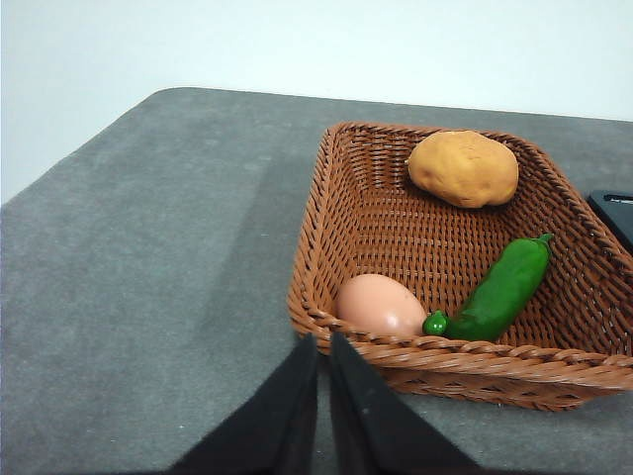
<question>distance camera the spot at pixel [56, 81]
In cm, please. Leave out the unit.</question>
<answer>69.4</answer>
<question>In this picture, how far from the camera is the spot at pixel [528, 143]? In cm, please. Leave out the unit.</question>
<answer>40.8</answer>
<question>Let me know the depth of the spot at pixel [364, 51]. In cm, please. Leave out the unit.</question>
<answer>67.4</answer>
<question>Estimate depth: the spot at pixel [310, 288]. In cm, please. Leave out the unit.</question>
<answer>22.5</answer>
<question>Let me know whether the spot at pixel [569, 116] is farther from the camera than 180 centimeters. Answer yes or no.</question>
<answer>No</answer>
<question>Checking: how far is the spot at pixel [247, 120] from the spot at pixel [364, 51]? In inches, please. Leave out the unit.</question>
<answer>8.4</answer>
